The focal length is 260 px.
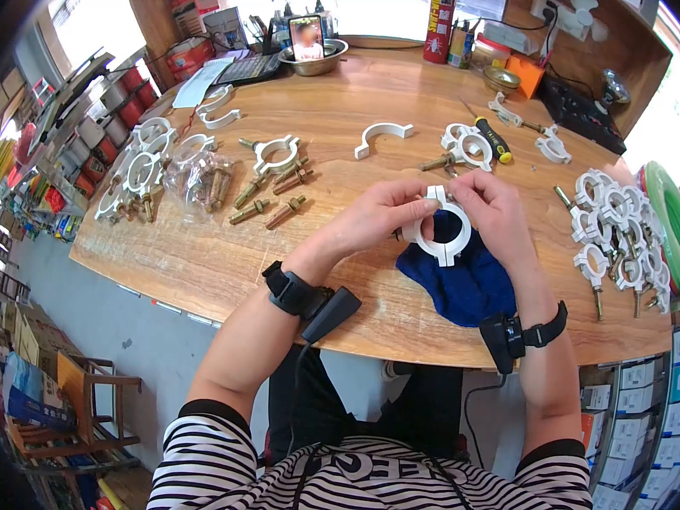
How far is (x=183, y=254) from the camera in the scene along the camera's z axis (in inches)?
13.92

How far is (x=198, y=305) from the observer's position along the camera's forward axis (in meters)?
0.320

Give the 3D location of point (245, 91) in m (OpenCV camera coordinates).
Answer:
(-0.242, -0.404, 0.526)

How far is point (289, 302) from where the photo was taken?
0.817 ft

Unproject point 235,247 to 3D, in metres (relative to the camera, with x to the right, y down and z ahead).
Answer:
(-0.147, -0.011, 0.349)

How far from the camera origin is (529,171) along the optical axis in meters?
0.365

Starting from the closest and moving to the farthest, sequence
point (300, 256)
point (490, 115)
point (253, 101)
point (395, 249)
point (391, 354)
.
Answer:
point (300, 256) → point (391, 354) → point (395, 249) → point (490, 115) → point (253, 101)

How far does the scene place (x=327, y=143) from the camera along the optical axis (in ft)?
1.355

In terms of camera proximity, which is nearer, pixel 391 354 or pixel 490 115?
pixel 391 354

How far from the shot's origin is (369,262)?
32.1 centimetres

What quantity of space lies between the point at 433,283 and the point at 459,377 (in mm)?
370

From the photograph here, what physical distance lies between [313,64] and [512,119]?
0.462 m

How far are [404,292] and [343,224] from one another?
4.82 inches

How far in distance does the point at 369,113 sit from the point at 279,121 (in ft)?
0.569

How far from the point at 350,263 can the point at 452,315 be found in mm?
140

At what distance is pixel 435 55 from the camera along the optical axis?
51.7cm

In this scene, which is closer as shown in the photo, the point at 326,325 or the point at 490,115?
the point at 326,325

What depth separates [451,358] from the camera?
264 mm

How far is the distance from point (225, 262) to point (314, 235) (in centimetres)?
16.8

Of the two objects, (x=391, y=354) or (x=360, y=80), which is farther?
(x=360, y=80)

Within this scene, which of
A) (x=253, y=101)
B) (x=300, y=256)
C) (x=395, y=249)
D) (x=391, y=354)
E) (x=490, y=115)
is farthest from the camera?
(x=253, y=101)

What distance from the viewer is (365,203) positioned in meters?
0.235

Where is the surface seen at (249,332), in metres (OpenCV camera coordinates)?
(-0.091, 0.078, 0.244)
